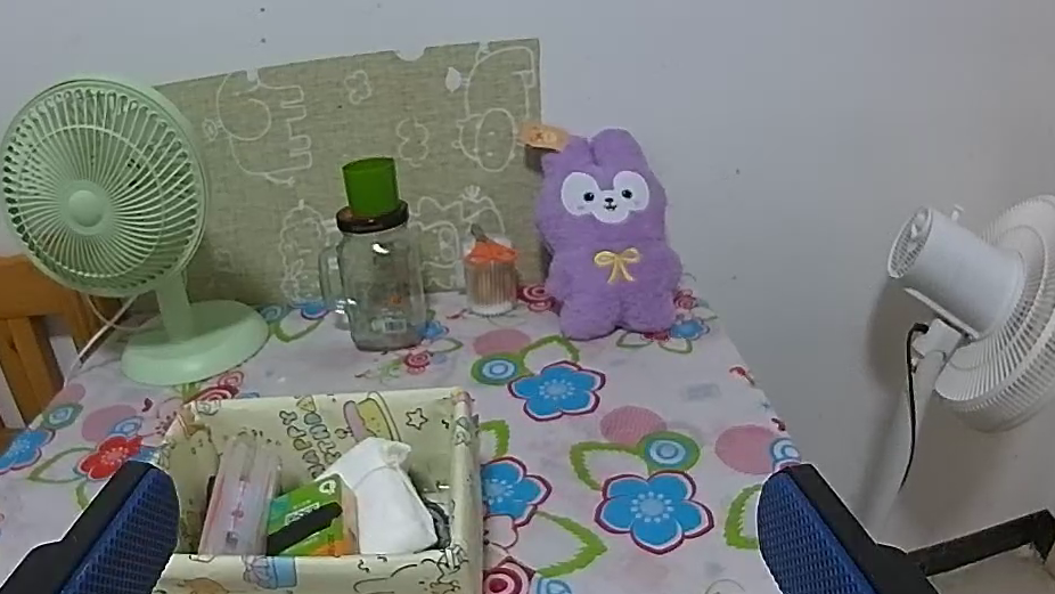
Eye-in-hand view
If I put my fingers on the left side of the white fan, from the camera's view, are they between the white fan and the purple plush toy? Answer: yes
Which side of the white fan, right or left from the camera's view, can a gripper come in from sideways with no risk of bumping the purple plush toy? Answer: right
